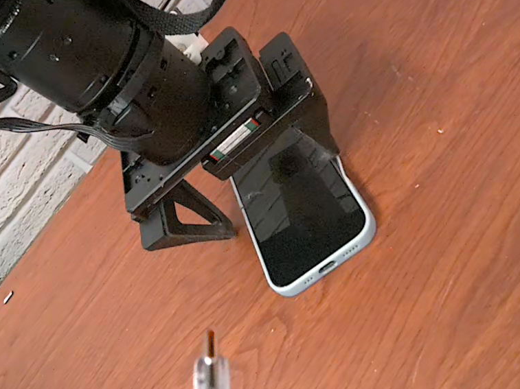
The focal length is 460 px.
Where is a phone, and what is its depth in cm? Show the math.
Location: (310, 220)
Edge pixels: (250, 236), (348, 179)
Apparent size = √((348 − 250)² + (236 − 179)²) = 113 px
True size ≈ 7.6 cm
Distance from the camera = focal length × true size ÷ apparent size = 460 × 7.6 ÷ 113 = 30.9 cm
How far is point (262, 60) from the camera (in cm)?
28.3
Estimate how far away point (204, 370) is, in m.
0.084
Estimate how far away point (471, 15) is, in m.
0.306
